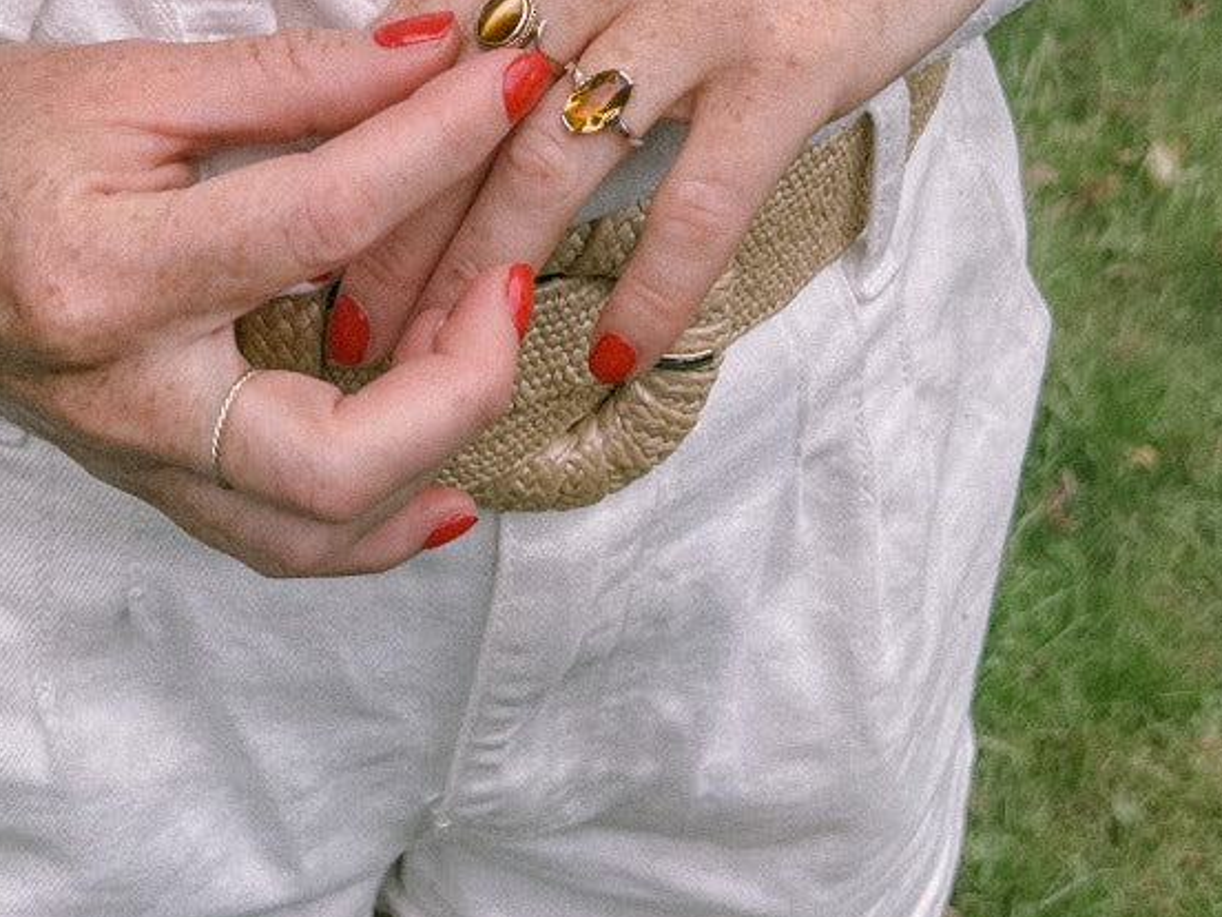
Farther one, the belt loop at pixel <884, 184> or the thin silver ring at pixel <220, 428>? The belt loop.
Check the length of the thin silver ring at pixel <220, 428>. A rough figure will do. ~2 centimeters.
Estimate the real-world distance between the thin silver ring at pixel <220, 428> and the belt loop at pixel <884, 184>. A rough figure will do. ~18 centimeters.
